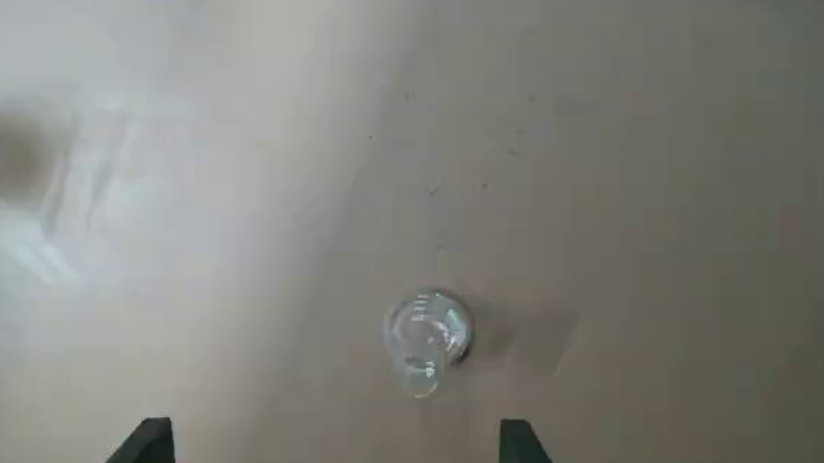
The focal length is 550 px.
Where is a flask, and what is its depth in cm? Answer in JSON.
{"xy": [426, 341], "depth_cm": 57.7}
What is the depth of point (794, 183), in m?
0.517
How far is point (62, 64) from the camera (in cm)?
61.0
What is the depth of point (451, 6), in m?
0.547
